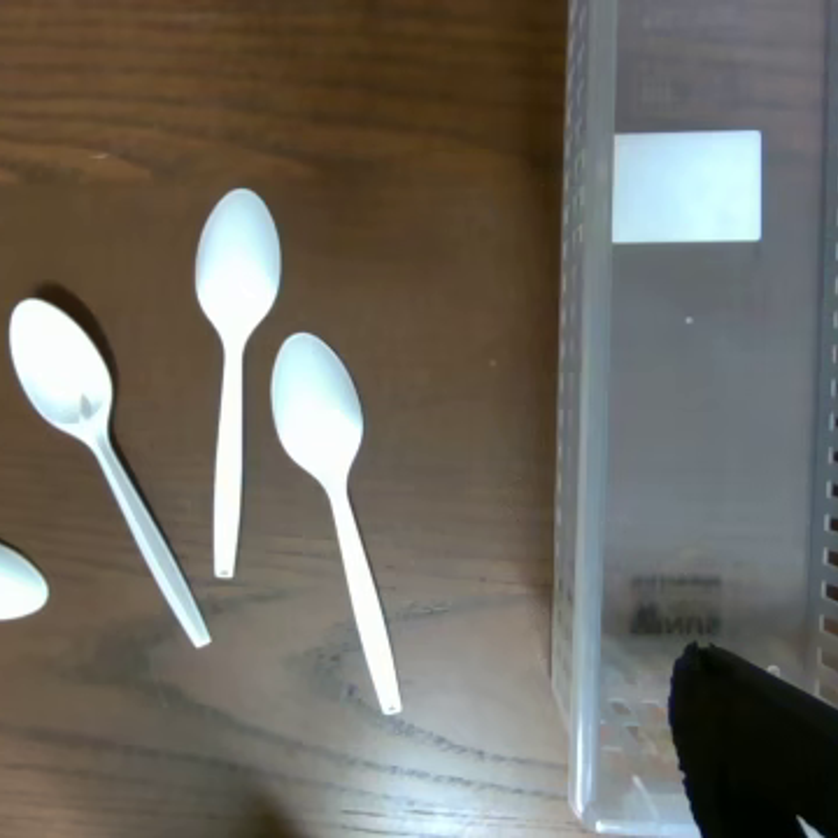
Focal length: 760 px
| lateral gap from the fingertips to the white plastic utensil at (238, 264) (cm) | left: 3 |
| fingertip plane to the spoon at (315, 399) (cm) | 23 |
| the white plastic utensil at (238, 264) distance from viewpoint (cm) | 32 |
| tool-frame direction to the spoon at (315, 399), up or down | down |
